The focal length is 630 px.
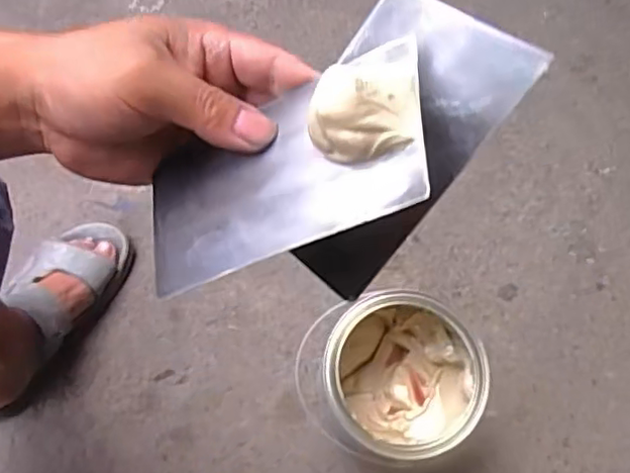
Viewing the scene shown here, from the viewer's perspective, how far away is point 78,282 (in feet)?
2.399

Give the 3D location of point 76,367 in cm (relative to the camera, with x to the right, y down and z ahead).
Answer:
(-28.6, 15.7, 75.7)

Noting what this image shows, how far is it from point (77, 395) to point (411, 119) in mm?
637

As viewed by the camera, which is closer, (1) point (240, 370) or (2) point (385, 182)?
(2) point (385, 182)

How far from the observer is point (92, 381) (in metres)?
0.752

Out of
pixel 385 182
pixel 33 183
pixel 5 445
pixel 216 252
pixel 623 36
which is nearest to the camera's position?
pixel 385 182

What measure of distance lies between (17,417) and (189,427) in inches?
7.87

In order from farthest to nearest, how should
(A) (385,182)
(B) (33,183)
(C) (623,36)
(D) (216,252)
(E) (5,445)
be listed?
(C) (623,36), (B) (33,183), (E) (5,445), (D) (216,252), (A) (385,182)

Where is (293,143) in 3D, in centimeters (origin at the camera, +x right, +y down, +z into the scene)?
(-0.9, -4.0, 27.1)

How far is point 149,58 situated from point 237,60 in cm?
4.0

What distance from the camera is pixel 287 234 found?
0.838 ft

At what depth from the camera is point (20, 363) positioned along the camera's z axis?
65.8 centimetres

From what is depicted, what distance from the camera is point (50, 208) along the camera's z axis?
81.6 cm

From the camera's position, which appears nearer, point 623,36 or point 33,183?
point 33,183

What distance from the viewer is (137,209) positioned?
0.818m

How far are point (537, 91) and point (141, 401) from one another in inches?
26.32

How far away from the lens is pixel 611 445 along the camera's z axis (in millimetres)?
740

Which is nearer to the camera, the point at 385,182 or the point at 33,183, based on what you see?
the point at 385,182

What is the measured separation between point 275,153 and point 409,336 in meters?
0.476

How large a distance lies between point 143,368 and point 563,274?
54.1 cm

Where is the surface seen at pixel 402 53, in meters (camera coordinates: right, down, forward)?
(0.036, -0.076, 0.262)

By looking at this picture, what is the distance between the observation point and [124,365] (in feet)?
2.489

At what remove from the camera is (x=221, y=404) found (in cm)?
74.6
